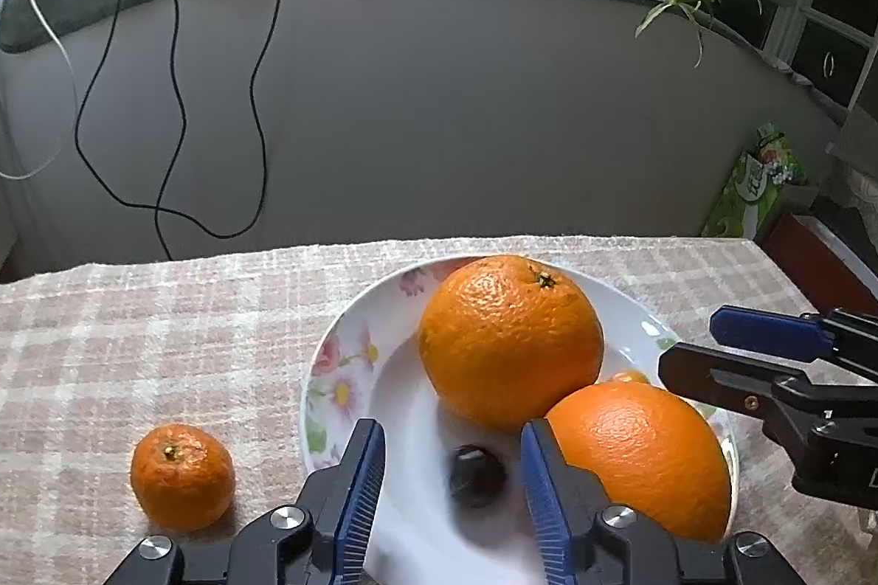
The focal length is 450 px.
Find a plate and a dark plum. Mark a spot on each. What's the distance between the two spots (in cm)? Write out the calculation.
Plate: pixel (344, 356), depth ≈ 17.1 cm
Dark plum: pixel (477, 476), depth ≈ 15.3 cm
Offset in the image plane ≈ 6.5 cm
Depth offset = 17.1 − 15.3 = 1.8 cm
Straight-line distance = √(offset in the image plane² + depth offset²) = √(6.5² + 1.8²) = 6.7 cm
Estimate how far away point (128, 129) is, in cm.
36.6
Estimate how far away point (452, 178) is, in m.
0.581
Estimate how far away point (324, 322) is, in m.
0.221
